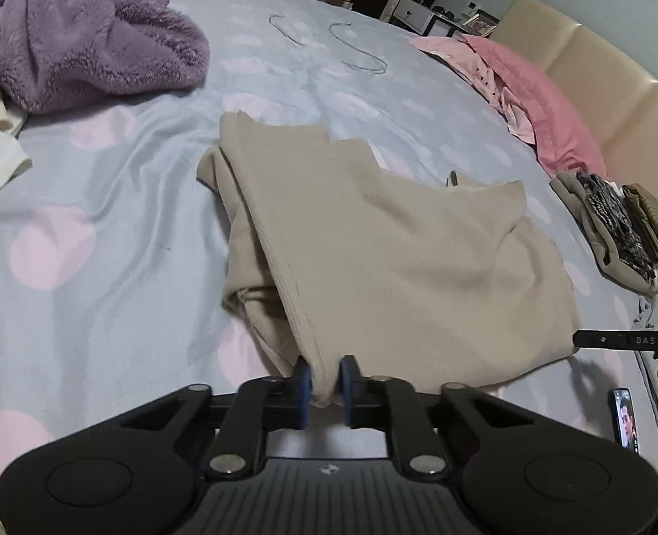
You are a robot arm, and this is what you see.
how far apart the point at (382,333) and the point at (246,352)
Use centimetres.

approx. 8.1 cm

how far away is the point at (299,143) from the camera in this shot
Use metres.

approx. 0.286 m

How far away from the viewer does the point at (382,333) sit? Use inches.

approx. 7.5 in

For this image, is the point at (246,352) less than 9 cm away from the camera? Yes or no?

no

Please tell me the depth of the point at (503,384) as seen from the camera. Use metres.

approx. 0.248 m

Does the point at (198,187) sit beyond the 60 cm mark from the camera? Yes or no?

no

